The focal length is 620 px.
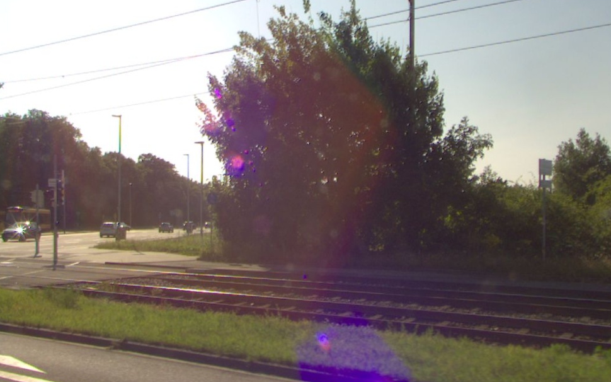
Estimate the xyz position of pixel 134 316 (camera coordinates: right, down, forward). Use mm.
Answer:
(-2673, 1889, 9481)

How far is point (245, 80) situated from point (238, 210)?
6051 millimetres

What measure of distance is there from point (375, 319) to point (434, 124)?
1384 centimetres

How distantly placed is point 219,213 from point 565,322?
67.9ft

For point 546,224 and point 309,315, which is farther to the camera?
point 546,224

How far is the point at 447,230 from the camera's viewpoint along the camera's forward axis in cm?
2391

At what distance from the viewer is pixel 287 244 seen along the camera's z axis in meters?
28.2

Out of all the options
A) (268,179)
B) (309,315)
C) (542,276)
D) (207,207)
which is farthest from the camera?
(207,207)

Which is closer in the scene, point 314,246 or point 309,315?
point 309,315

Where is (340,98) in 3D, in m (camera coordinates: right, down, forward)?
(1.26, -3.27, 22.98)

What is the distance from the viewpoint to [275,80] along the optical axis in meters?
26.6

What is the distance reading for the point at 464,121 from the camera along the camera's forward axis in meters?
24.2

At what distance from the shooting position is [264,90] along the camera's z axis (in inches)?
1008

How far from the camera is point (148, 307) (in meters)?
11.1

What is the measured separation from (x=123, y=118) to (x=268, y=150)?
18785 mm

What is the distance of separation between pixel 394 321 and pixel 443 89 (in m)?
16.3

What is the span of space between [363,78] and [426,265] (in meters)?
7.46

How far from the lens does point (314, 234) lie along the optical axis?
2648 cm

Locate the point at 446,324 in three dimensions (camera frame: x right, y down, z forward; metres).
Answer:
(2.51, 2.28, 11.13)

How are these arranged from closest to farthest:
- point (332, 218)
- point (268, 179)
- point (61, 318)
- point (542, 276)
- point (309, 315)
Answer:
1. point (61, 318)
2. point (309, 315)
3. point (542, 276)
4. point (332, 218)
5. point (268, 179)

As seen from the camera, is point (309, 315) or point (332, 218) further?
point (332, 218)

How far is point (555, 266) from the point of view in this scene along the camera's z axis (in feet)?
66.5

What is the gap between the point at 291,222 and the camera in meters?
28.3
